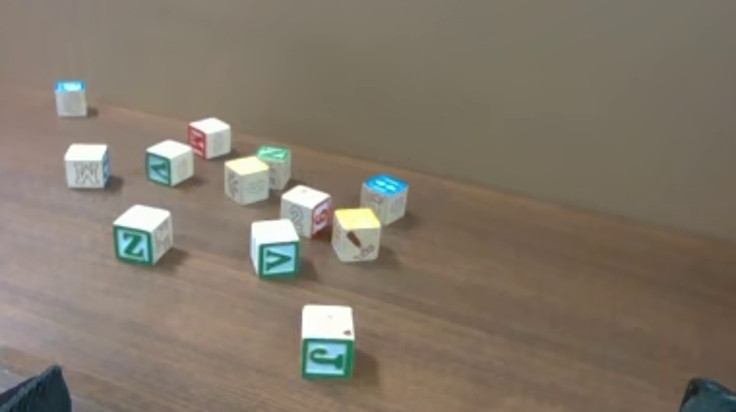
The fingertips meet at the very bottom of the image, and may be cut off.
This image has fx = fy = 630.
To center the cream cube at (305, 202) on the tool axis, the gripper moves 6 cm to the left and 15 cm down.
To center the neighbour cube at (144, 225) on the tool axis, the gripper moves 16 cm to the left and 14 cm down.
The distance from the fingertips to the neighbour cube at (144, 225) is 38 cm.
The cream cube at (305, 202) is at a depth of 50 cm.
